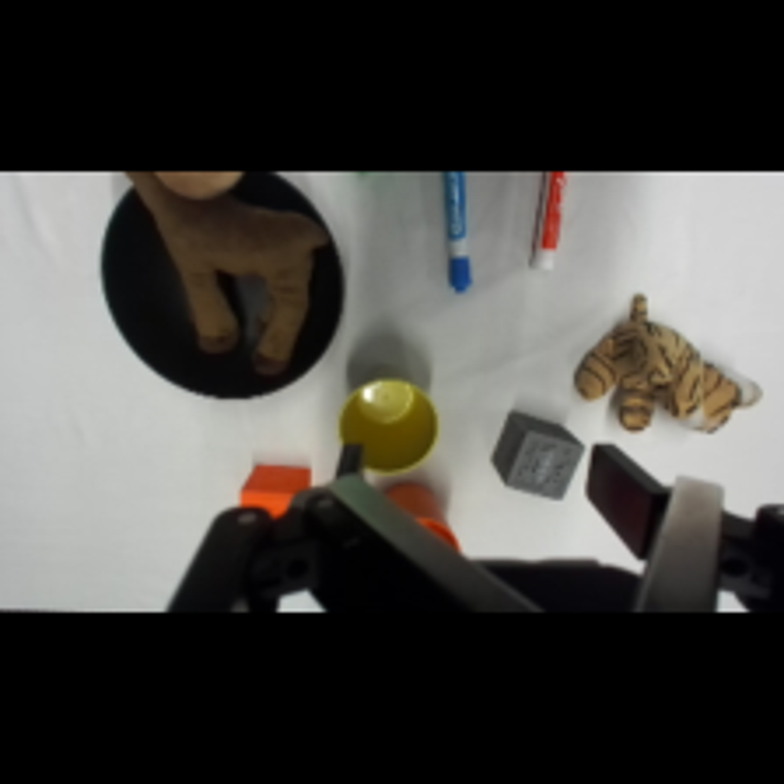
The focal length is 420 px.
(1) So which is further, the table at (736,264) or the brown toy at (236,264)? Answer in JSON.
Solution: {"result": "table"}
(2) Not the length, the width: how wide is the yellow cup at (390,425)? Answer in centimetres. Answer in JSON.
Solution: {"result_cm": 8.5}
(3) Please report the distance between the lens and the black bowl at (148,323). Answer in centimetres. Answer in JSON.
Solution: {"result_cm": 35.8}
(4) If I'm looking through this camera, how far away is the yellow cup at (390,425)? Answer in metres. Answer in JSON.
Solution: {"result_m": 0.409}
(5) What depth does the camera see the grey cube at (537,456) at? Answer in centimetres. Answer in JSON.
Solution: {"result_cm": 37.8}
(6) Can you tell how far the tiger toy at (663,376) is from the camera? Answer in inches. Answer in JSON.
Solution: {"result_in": 14.6}
